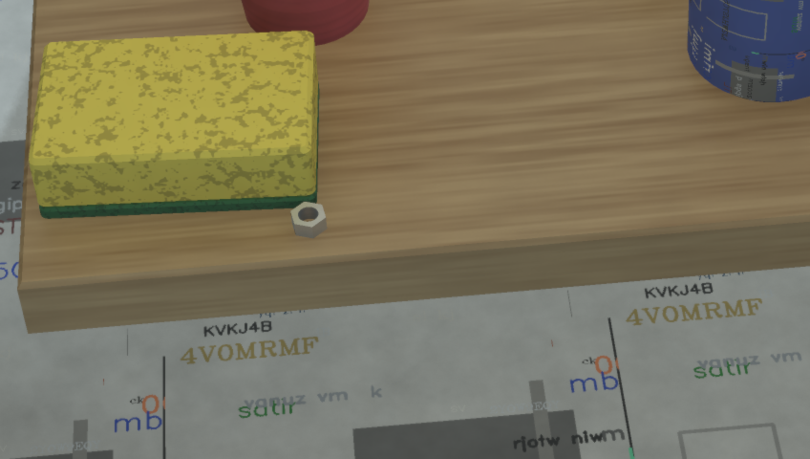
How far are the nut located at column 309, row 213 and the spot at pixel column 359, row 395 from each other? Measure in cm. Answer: Just about 106.1 centimetres.
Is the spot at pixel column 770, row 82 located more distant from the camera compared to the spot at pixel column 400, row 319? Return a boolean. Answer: False
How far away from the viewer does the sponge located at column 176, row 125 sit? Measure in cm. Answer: The sponge located at column 176, row 125 sits about 96.2 centimetres away.
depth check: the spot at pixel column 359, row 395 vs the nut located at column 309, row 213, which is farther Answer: Farther: the spot at pixel column 359, row 395
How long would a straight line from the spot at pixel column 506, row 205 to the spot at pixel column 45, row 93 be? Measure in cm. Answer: Around 19.2 centimetres, point to point.
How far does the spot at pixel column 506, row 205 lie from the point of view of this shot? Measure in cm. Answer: Roughly 96.8 centimetres.
